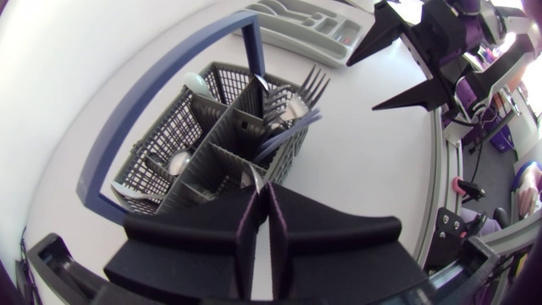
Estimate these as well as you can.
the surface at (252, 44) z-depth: 7.4 inches.
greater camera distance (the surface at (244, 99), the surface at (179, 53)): The surface at (244, 99).
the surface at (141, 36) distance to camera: 19.7 inches.
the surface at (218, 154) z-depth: 8.1 inches.
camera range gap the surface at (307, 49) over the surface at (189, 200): 8.2 inches.
